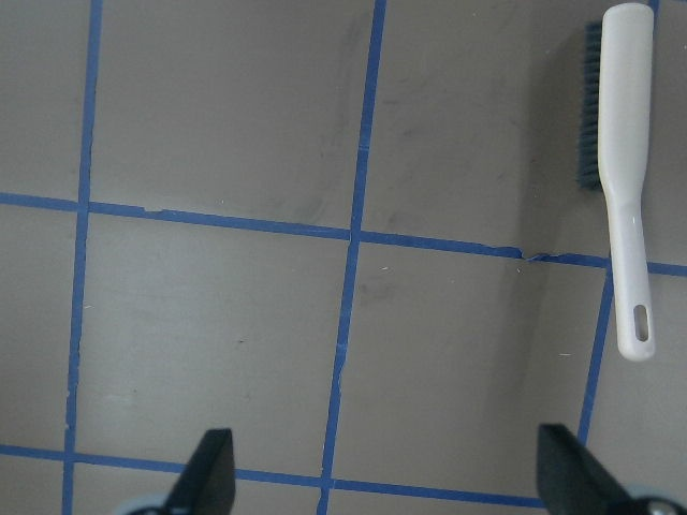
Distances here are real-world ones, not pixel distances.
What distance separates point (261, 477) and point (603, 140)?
1.407ft

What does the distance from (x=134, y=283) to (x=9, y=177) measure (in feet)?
0.476

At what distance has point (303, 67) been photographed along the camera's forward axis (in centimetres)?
43.4

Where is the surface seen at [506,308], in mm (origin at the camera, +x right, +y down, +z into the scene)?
(145, 51, 461)

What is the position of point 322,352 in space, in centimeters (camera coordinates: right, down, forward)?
(-2.5, 9.2, 46.4)

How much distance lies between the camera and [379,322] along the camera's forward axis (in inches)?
18.17

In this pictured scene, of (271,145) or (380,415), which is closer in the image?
(271,145)

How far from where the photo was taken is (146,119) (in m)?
0.438

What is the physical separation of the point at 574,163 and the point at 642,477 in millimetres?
314

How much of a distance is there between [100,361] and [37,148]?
0.658 ft

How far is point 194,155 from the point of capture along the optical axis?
1.450 feet

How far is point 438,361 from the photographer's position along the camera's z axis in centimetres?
46.7

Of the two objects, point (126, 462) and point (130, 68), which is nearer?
point (130, 68)

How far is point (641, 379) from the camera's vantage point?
1.544ft

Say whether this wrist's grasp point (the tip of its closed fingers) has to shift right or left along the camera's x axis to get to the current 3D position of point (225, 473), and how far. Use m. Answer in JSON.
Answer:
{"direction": "left", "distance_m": 0.045}

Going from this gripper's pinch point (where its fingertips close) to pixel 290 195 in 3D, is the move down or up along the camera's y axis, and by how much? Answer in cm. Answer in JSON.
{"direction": "up", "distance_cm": 11.3}

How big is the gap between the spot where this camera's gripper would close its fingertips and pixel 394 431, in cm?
33.4

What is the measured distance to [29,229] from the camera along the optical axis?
448 millimetres

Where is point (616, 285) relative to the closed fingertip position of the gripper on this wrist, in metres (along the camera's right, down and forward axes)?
(0.199, -0.035, 0.231)

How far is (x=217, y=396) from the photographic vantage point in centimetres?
46.8

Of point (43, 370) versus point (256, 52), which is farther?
point (43, 370)

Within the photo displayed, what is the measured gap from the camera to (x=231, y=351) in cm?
46.3

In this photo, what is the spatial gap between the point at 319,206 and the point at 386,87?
12.1cm

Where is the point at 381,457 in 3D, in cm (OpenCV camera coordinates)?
(3.1, 19.6, 47.7)

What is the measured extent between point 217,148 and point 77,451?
31.8 cm
